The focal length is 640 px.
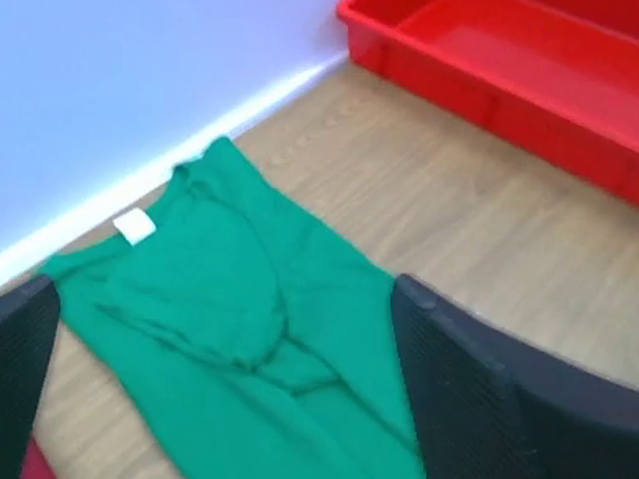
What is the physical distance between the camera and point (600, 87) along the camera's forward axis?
759 mm

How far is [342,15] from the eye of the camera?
73.8 centimetres

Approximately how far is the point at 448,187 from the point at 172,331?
0.312 m

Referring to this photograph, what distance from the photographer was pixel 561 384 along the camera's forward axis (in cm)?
8.8

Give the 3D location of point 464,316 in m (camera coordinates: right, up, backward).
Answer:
(0.026, -0.014, -0.120)

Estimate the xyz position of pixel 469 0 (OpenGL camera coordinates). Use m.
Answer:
(0.202, 0.323, -0.876)

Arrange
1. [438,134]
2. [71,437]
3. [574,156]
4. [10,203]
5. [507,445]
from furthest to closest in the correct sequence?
[438,134] > [574,156] > [10,203] > [71,437] > [507,445]

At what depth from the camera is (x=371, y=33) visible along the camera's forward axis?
2.374 ft

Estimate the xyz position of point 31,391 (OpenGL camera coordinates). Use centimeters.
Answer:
(-6.0, -3.2, -12.8)

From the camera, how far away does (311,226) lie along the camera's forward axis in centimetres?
61.6

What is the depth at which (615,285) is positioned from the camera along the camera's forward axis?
1.936ft

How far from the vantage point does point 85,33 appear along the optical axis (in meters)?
0.539

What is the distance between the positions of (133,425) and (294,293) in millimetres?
176

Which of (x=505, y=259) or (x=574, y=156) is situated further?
(x=574, y=156)

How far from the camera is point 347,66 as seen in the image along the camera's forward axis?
79.0 centimetres

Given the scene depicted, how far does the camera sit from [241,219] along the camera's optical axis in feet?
2.041

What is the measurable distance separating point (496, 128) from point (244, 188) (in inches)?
10.98

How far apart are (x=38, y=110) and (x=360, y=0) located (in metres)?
0.403

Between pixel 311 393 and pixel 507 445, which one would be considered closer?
pixel 507 445

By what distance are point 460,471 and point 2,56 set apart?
51.4 centimetres

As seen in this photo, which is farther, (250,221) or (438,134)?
(438,134)

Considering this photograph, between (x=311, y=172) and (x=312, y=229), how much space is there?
0.086 m

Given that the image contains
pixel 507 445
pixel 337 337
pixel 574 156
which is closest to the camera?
pixel 507 445
